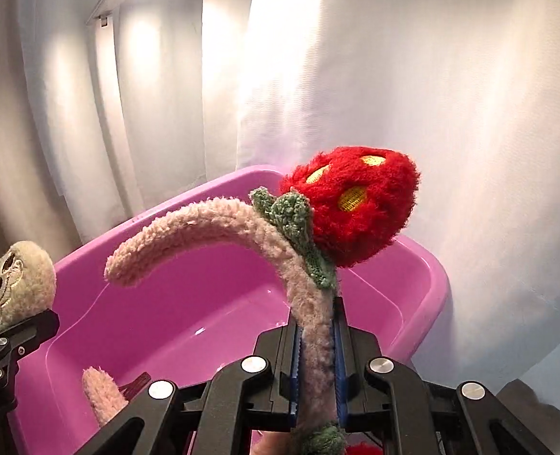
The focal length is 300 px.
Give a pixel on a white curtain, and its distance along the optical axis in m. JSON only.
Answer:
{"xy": [482, 79], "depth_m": 0.158}

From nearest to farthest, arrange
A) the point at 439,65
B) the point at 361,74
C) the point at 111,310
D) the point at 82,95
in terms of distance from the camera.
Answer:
the point at 439,65, the point at 361,74, the point at 111,310, the point at 82,95

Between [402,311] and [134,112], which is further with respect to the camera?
[134,112]

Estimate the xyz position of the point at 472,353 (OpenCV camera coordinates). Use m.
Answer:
(0.144, 0.096, 0.176)

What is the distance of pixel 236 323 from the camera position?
389 mm

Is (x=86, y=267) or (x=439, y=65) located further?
(x=86, y=267)

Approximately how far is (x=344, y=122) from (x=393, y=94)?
2.22 inches

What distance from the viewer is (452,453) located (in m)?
0.05

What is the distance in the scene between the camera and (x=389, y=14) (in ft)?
0.64

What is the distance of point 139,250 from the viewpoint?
10.5 centimetres

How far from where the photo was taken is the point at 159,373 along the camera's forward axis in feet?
1.07

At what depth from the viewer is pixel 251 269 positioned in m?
0.42

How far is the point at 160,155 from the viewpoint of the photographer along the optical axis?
47.6 centimetres

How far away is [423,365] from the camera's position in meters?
0.24

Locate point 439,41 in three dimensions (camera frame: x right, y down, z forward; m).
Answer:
(0.127, -0.158, 0.184)

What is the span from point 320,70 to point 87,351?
387 millimetres

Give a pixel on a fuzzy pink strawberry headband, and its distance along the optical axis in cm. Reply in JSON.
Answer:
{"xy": [309, 296], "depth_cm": 10.4}

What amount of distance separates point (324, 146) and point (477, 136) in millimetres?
152

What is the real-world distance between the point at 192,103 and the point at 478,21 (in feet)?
1.44
